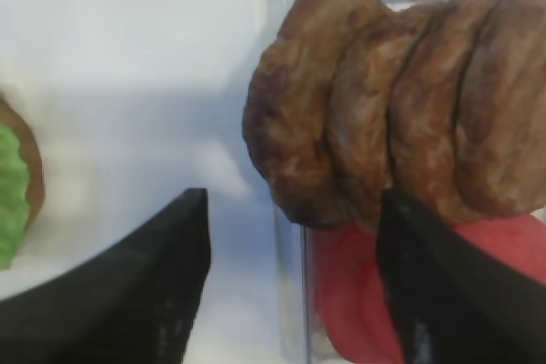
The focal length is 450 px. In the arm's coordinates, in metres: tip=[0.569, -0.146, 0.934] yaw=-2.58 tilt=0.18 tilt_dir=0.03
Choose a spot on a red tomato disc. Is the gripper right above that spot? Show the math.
Red tomato disc: at (519, 240)
Spot straight below the gripper: (309, 199)
Error right in the picture ~ 0.088 m
Error up in the picture ~ -0.038 m
Picture right, in the arm's axes = (cos(yaw), sin(yaw)) = (cos(-2.58), sin(-2.58)) = (-0.846, -0.533)
Picture up, in the arm's axes = (-sin(yaw), cos(yaw)) = (0.533, -0.846)
Move = error right * picture right + error up * picture up = 0.088 * (-0.846, -0.533) + (-0.038) * (0.533, -0.846) = (-0.095, -0.015) m
Target = tip + move = (0.569, -0.146) + (-0.095, -0.015) = (0.474, -0.161) m
Distance to move = sqrt((-0.095)**2 + (-0.015)**2) = 0.096 m
Lined up (within 0.02 m)? 0.096 >= 0.02, so no
